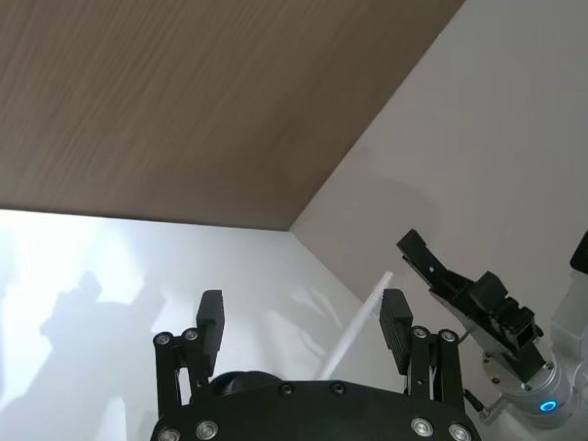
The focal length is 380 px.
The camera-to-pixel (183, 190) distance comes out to 55.3 cm.
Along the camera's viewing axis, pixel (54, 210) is 41.7 cm out.
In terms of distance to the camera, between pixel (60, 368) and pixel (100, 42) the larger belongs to pixel (100, 42).
